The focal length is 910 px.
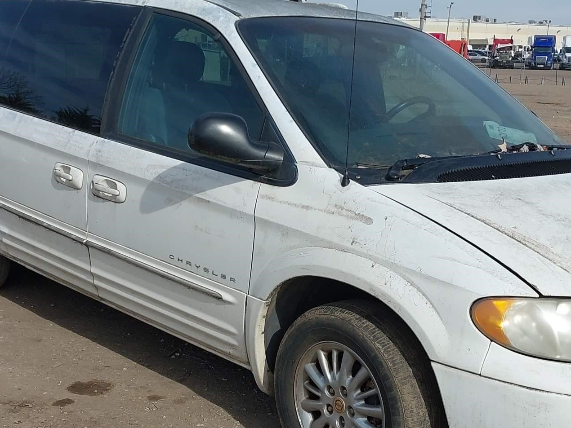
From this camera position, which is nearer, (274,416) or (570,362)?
(570,362)

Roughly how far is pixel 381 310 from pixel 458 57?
2017mm

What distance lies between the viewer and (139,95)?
445cm

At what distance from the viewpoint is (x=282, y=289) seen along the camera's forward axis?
378 centimetres

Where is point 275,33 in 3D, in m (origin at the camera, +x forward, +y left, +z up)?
(4.24, 0.05, 0.84)

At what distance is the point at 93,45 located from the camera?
4785 millimetres

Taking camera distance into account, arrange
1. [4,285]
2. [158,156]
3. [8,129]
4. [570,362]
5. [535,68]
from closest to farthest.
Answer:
[570,362] < [158,156] < [8,129] < [4,285] < [535,68]

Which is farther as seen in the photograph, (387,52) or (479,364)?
(387,52)

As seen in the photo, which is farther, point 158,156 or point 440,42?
point 440,42

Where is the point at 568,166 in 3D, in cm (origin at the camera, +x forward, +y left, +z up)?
(409, -127, 21)

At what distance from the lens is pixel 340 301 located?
11.9 ft

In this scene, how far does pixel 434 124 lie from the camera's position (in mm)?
4147

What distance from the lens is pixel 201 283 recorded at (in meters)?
4.05

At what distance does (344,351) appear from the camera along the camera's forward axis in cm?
352

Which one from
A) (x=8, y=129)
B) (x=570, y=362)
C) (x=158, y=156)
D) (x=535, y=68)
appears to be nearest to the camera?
(x=570, y=362)

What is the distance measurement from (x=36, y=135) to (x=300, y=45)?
63.4 inches

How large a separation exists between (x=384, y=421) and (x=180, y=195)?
1.39m

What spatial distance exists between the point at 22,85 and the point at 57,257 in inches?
40.6

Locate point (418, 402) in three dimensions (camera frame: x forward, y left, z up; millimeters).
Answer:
(3295, -485, -687)

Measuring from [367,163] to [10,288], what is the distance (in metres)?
3.40

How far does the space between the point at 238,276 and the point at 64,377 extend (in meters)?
1.42

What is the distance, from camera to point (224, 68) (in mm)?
4140

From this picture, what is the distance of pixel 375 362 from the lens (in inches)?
132
